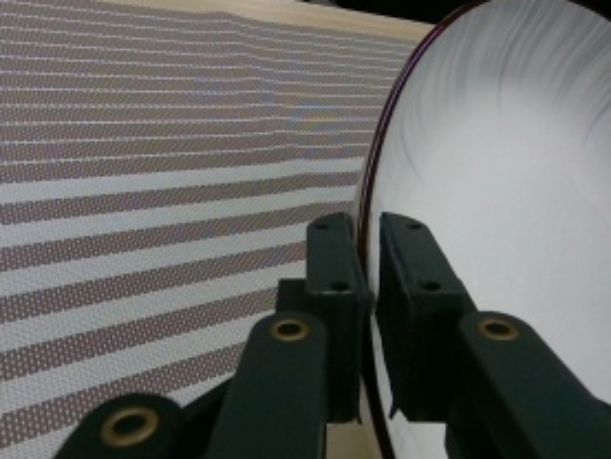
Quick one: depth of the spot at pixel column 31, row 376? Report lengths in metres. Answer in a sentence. From the viewpoint of this photo, the spot at pixel column 31, row 376 is 0.181 m away.
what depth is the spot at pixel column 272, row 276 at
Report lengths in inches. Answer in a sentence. From where the picture was taken, the spot at pixel column 272, row 276 is about 9.8 in away.
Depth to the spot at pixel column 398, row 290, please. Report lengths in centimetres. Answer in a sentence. The estimated depth of the spot at pixel column 398, row 290 from the camera is 8.1 cm.
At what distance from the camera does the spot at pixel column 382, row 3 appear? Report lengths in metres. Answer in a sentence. In this image, the depth of the spot at pixel column 382, row 3 is roughly 1.310 m.
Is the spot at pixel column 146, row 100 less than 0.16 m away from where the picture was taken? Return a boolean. false
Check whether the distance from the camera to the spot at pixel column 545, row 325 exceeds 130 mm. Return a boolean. true
